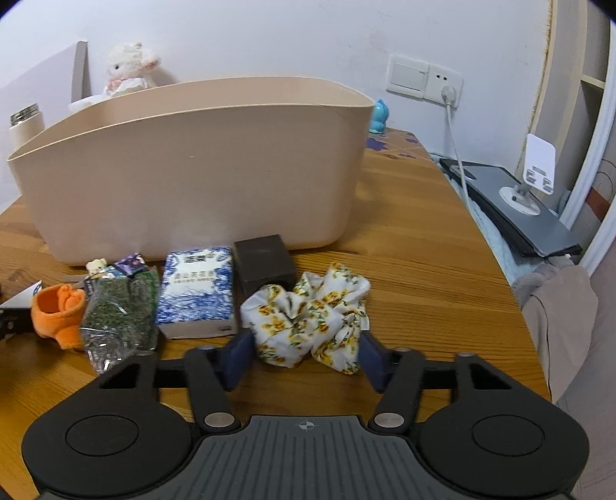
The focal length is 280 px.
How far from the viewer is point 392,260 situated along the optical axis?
23.2cm

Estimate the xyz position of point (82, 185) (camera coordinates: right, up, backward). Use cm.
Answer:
(-14.4, 5.4, -13.8)

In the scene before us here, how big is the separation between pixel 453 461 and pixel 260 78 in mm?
361

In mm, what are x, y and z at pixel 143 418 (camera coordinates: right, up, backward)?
(-37, -34, -52)

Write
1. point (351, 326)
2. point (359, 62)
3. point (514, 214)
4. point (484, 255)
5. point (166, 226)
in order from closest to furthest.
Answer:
point (351, 326), point (166, 226), point (484, 255), point (514, 214), point (359, 62)

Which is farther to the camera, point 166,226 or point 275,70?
point 275,70

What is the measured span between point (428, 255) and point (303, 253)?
4.40 inches

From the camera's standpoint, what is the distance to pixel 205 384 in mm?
72

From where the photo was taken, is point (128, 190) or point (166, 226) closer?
point (128, 190)

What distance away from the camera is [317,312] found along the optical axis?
0.449ft

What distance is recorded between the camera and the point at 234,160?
0.503 ft

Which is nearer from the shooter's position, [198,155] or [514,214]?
[198,155]

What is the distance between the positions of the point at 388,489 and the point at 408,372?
0.046 m

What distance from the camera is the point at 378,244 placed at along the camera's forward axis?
0.246m

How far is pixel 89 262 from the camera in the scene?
6.96 inches

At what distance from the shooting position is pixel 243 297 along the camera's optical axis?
188 millimetres

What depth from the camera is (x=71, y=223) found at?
0.515 feet

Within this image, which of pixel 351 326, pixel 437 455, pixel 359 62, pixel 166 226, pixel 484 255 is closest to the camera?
pixel 437 455

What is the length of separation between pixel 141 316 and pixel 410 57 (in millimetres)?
653

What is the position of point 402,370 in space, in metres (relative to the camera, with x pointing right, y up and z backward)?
(0.030, -0.031, -0.081)

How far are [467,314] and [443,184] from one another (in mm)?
244

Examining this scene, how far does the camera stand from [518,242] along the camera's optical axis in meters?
0.375

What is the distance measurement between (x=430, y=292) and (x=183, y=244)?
0.612 feet
